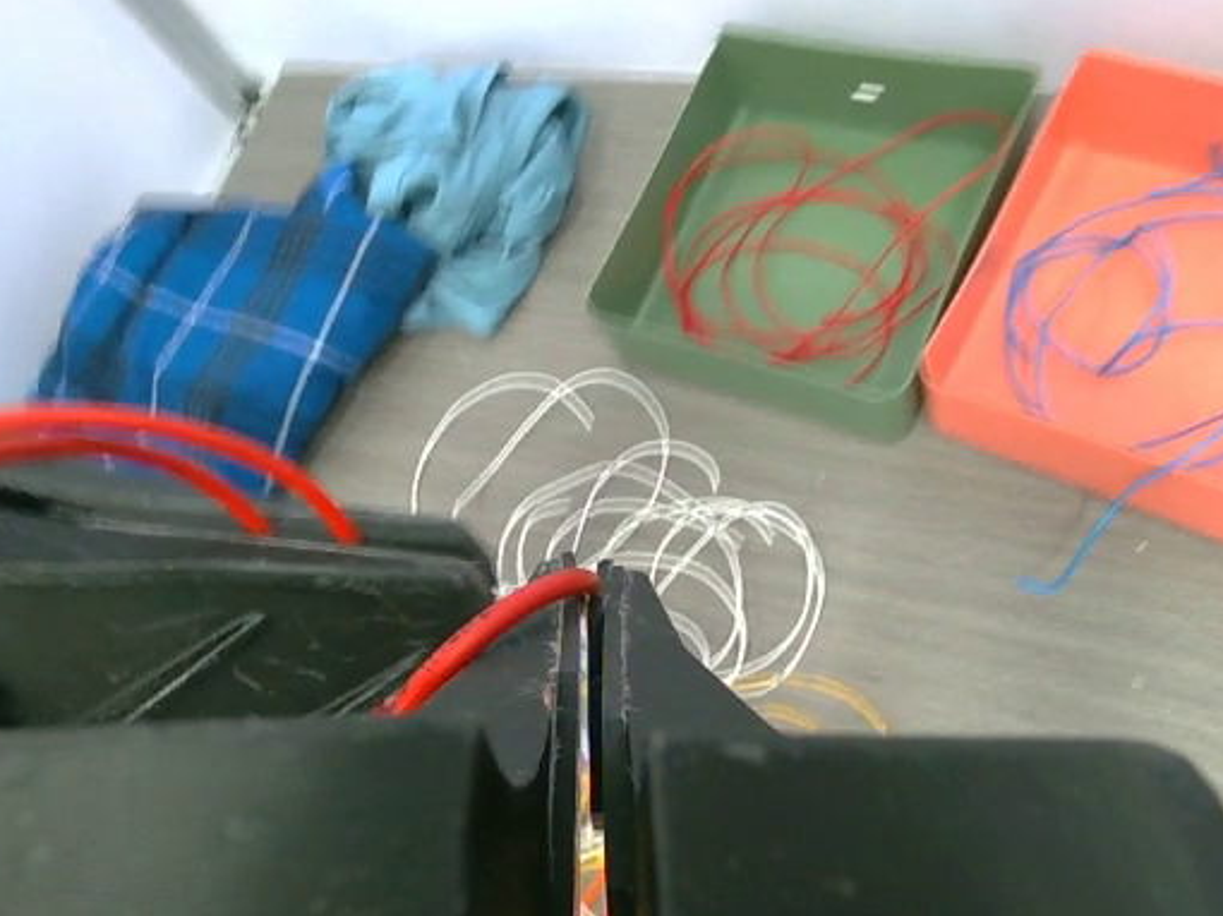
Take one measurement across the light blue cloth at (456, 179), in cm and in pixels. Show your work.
Physical size ~ 16.4 cm
Opposite edges: (456, 70), (456, 324)
Size in the image = 324 - 70 = 254 px
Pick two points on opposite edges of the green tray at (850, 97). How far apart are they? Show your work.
Physical size ~ 20.4 cm
Opposite edges: (738, 393), (869, 51)
Size in the image = sqrt((869 - 738)**2 + (393 - 51)**2) = 366 px
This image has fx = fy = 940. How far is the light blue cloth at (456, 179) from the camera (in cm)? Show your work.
Depth = focal length * physical size / size in the image = 940 * 16.4 / 254 = 60.7 cm
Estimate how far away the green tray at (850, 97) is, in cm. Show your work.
Depth = focal length * physical size / size in the image = 940 * 20.4 / 366 = 52.4 cm
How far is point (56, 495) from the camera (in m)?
0.154
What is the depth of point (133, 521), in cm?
15.5
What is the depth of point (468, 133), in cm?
57.7
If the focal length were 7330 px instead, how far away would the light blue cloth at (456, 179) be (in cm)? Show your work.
Depth = focal length * physical size / size in the image = 7330 * 16.4 / 254 = 473.3 cm
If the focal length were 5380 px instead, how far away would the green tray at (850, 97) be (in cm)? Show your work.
Depth = focal length * physical size / size in the image = 5380 * 20.4 / 366 = 299.9 cm
